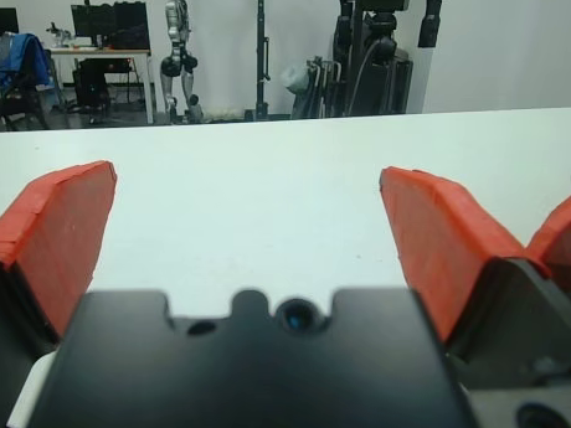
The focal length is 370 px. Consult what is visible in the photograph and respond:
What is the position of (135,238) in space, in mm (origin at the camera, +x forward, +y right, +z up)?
(326, -135, -22)

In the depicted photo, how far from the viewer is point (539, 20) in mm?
2353

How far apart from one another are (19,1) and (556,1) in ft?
14.467

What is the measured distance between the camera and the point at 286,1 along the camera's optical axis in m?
2.626

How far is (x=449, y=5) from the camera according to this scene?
2.292m

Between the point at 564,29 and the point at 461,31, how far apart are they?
0.630 metres

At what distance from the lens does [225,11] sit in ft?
8.289

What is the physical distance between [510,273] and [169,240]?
29.3 centimetres

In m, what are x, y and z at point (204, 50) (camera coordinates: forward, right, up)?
(2.612, -0.581, 1.172)

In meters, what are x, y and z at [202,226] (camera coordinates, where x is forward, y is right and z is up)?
(0.353, -0.079, -0.012)

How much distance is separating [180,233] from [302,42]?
2.736 m

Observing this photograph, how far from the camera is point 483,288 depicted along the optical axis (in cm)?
7.9

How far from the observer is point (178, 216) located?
372mm

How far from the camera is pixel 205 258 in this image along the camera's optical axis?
0.302 metres

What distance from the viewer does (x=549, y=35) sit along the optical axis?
238.9 centimetres

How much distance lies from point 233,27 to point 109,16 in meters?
1.274

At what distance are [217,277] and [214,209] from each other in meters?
0.128

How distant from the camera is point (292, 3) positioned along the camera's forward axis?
2.633 m
